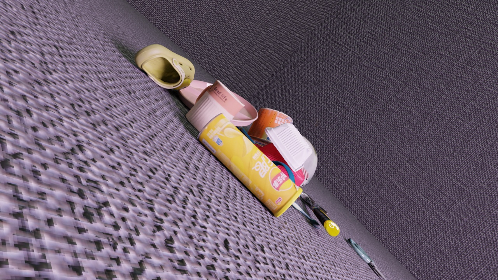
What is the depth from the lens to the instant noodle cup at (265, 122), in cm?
121.0
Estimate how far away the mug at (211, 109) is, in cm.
79.3
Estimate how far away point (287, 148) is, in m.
0.94
